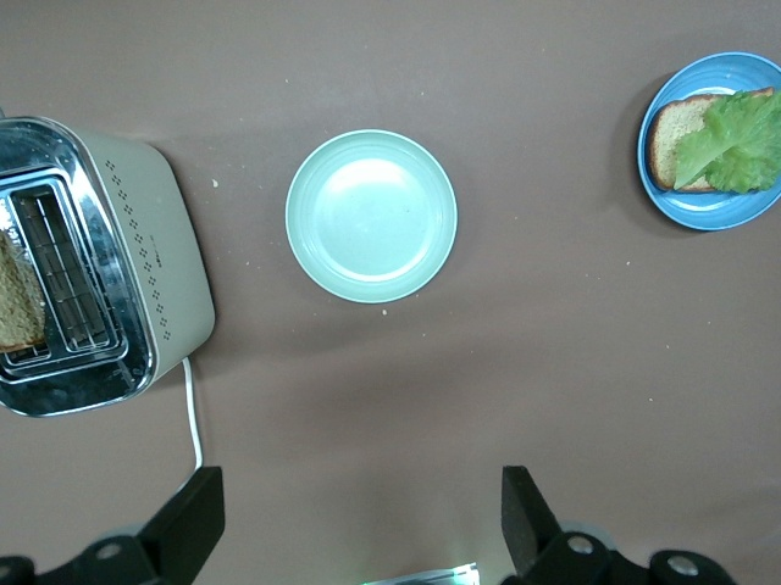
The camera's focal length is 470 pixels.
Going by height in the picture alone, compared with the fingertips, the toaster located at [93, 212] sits higher.
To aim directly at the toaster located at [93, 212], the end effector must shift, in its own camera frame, up.
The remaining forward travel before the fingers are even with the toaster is 23.0 cm.
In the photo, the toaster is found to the left of the gripper.
